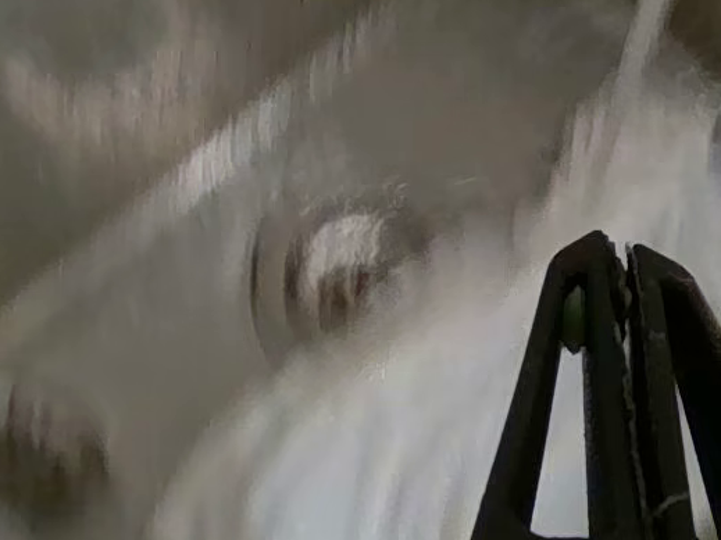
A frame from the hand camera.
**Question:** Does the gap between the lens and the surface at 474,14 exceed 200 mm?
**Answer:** Yes

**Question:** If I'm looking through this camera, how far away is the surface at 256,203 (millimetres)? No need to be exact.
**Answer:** 509 mm

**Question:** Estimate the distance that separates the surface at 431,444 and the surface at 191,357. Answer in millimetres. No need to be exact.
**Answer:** 131 mm

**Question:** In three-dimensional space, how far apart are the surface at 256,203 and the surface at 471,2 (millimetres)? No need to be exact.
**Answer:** 179 mm

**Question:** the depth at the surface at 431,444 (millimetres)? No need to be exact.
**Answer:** 444 mm

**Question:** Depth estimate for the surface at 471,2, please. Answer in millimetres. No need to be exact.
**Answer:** 544 mm

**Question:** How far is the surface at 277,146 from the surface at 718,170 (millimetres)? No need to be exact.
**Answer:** 257 mm

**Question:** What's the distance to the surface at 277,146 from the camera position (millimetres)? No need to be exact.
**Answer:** 516 mm

